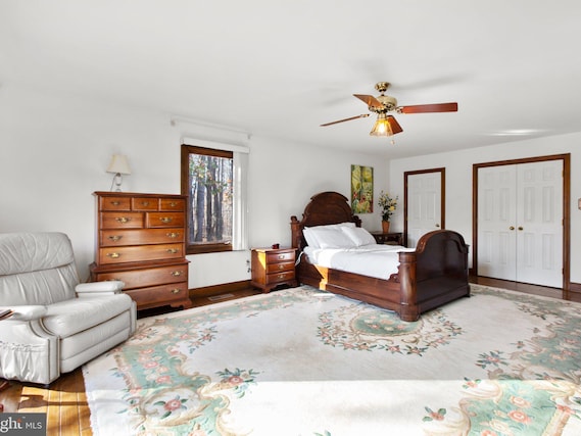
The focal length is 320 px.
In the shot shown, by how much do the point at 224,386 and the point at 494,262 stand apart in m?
5.30

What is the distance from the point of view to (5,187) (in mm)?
3240

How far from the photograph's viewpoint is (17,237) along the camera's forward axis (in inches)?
111

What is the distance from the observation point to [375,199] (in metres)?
6.82

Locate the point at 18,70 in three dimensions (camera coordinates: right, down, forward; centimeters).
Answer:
(-241, -131, 291)

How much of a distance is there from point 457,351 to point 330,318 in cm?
133

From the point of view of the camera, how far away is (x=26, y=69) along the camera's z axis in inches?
113

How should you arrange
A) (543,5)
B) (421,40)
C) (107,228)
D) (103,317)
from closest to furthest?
(543,5)
(421,40)
(103,317)
(107,228)

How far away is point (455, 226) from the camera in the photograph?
601cm

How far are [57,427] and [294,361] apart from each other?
150 cm

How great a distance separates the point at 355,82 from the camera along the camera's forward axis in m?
2.91

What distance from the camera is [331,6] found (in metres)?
1.87

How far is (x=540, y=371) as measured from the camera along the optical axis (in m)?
2.27

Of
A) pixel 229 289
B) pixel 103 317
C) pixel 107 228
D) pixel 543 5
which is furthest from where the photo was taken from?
pixel 229 289

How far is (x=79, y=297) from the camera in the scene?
2951 mm

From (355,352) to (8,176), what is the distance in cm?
375

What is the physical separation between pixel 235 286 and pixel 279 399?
2.91 m

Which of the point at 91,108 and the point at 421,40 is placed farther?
the point at 91,108

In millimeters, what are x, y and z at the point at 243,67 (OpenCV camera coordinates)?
(-395, -1281, 2707)

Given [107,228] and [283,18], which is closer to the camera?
[283,18]

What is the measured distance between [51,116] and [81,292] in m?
1.94

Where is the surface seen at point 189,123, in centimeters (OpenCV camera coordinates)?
(-136, -129, 434)

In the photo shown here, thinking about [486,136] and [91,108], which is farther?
[486,136]
